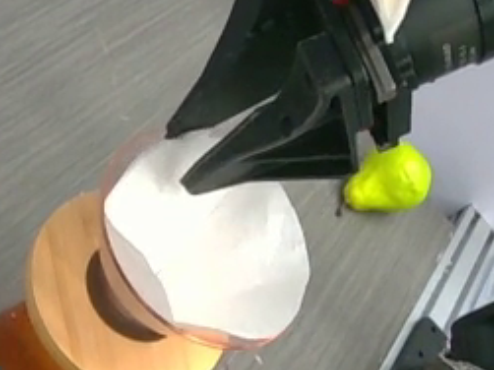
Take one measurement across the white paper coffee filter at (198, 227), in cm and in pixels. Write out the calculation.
True span ≈ 10.3 cm
Edges: (138, 156), (284, 328)
Span in the image = sqrt((284 - 138)^2 + (328 - 156)^2) = 226 px
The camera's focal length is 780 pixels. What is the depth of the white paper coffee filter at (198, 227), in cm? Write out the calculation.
Distance = focal length * true span / span in the image = 780 * 10.3 / 226 = 35.5 cm
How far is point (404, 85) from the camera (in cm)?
27.5
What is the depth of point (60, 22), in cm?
66.2
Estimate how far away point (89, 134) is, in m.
0.629
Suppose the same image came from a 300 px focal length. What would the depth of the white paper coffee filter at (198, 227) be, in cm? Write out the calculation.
Distance = focal length * true span / span in the image = 300 * 10.3 / 226 = 13.7 cm
